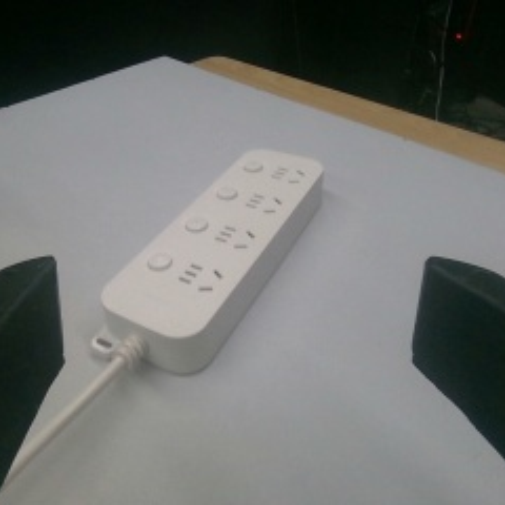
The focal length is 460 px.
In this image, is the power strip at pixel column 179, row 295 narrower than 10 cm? yes
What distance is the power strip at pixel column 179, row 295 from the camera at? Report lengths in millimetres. 255
